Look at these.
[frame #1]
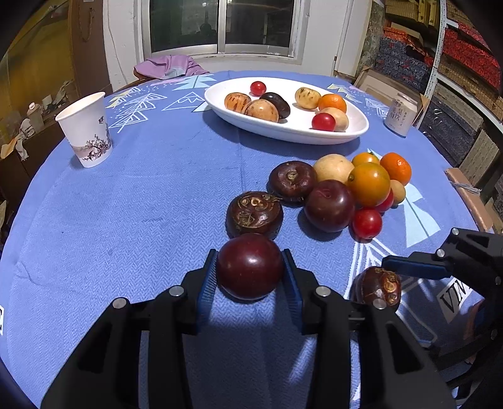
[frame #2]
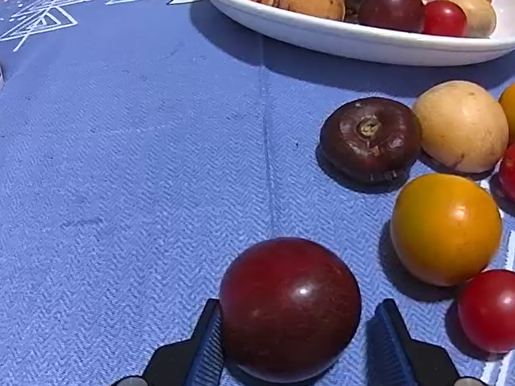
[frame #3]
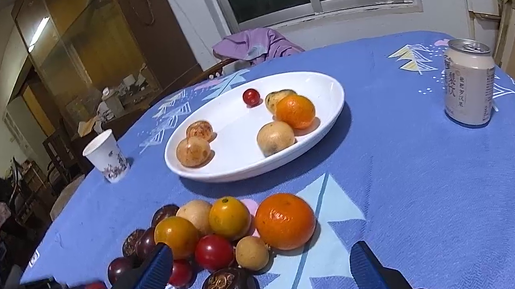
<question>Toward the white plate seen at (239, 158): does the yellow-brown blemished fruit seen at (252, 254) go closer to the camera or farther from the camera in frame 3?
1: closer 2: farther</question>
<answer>2</answer>
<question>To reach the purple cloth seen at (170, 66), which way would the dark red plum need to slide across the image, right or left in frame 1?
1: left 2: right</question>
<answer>1</answer>
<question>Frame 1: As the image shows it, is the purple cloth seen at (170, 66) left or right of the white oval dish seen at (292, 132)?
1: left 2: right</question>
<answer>1</answer>
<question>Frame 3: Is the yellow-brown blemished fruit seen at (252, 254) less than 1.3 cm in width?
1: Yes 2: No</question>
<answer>2</answer>
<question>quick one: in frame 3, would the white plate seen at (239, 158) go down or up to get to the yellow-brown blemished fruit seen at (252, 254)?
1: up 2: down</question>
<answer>2</answer>
